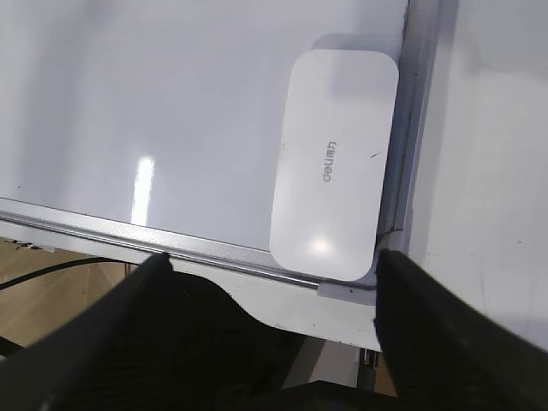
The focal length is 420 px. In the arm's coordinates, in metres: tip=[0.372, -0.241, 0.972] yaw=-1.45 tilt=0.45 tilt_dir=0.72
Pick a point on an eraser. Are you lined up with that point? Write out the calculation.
Eraser: at (336, 163)
Going straight down, the gripper lands at: (323, 222)
Gap right in the image ≈ 0.007 m
Gap up in the image ≈ 0.033 m
Image right, in the arm's axes = (cos(yaw), sin(yaw)) = (cos(-1.45), sin(-1.45)) = (0.121, -0.993)
Image up, in the arm's axes = (-sin(yaw), cos(yaw)) = (0.993, 0.121)
Move = gap right × image right + gap up × image up = 0.007 × (0.121, -0.993) + 0.033 × (0.993, 0.121) = (0.034, -0.003) m
Goal = tip + move = (0.372, -0.241) + (0.034, -0.003) = (0.406, -0.244) m
Distance to move = √(0.034² + (-0.003)²) = 0.034 m
Lined up (within 0.02 m)? 0.034 ≥ 0.02, so no
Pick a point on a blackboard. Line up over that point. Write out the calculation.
Blackboard: at (128, 128)
Going straight down, the gripper lands at: (323, 222)
Gap right in the image ≈ -0.149 m
Gap up in the image ≈ 0.059 m
Image right, in the arm's axes = (cos(yaw), sin(yaw)) = (cos(-1.45), sin(-1.45)) = (0.121, -0.993)
Image up, in the arm's axes = (-sin(yaw), cos(yaw)) = (0.993, 0.121)
Move = gap right × image right + gap up × image up = -0.149 × (0.121, -0.993) + 0.059 × (0.993, 0.121) = (0.041, 0.155) m
Goal = tip + move = (0.372, -0.241) + (0.041, 0.155) = (0.413, -0.086) m
Distance to move = √(0.041² + 0.155²) = 0.160 m
Lined up to begin with (within 0.02 m)? 0.160 ≥ 0.02, so no
